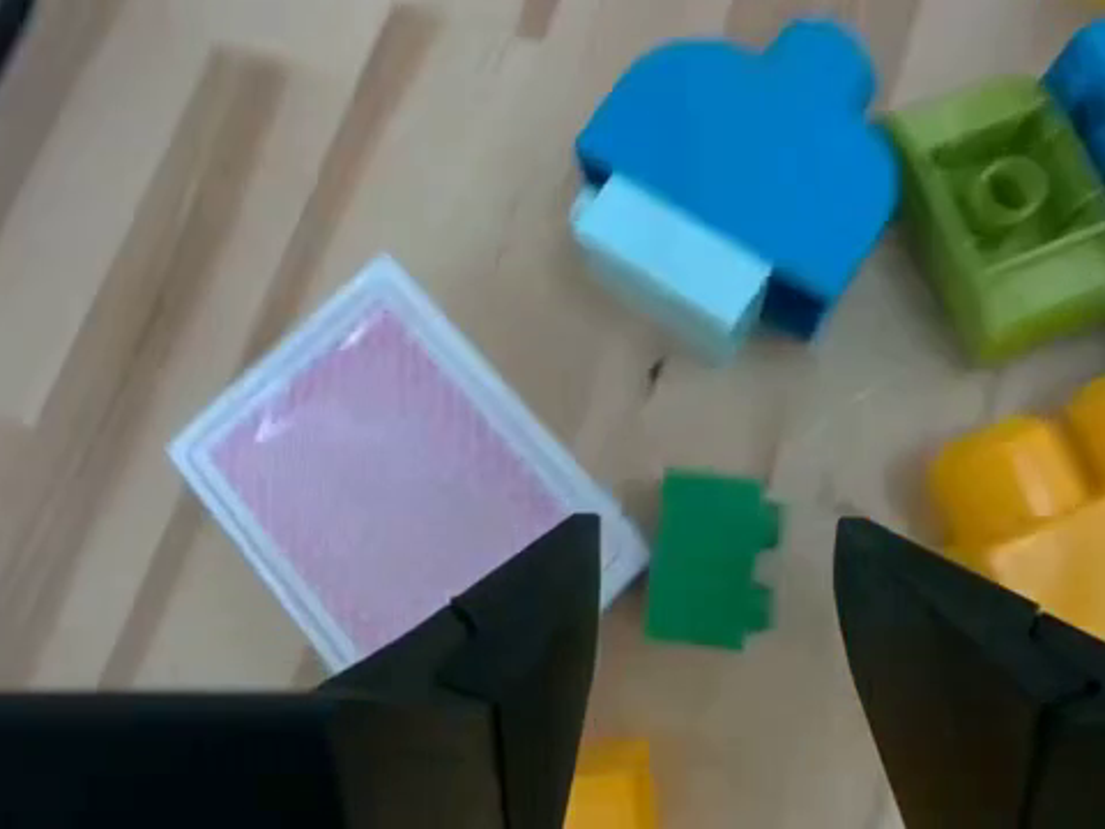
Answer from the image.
If this photo were flipped left-to-right, would the small green block near (x=1020, y=240) appear to the right or left of the pink-white card pack?
left
If you number the objects in this photo along a horizontal line so that the small green block near (x=1020, y=240) gets a smaller number than the pink-white card pack, do you start counting from the right or left?
right
If detections are sorted by top-left-origin y in ascending order, which comes first, the pink-white card pack or the small green block near (x=1020, y=240)?
the small green block
Rejecting the object shown higher in the frame, which of the pink-white card pack or the small green block near (x=1020, y=240) would be chosen?
the pink-white card pack
